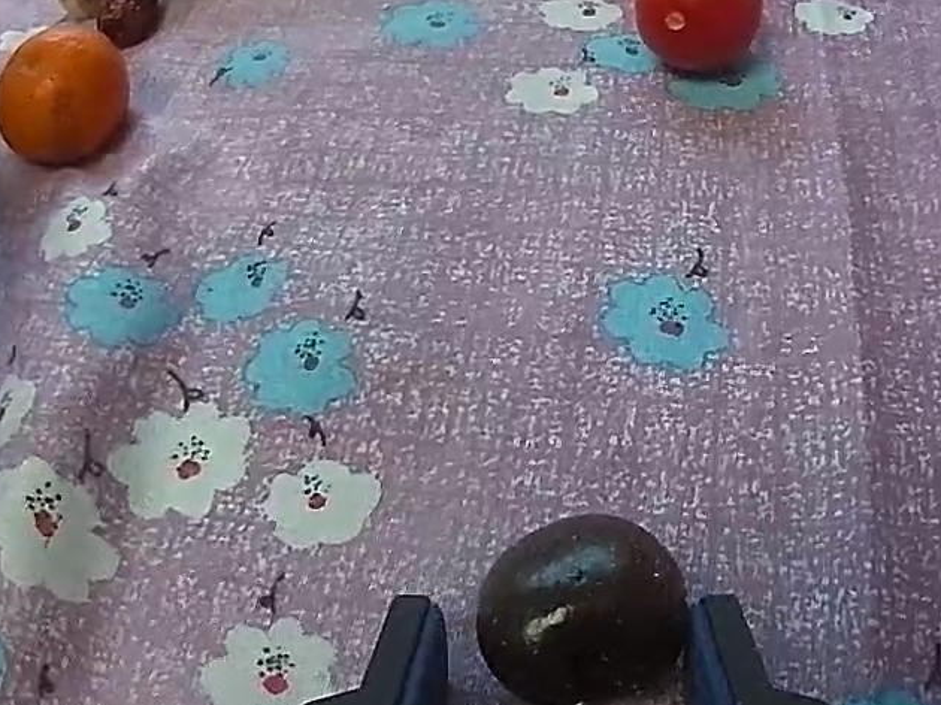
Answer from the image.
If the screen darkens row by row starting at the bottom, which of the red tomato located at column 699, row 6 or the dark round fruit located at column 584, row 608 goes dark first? The dark round fruit.
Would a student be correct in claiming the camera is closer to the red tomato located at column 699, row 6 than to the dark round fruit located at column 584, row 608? No.
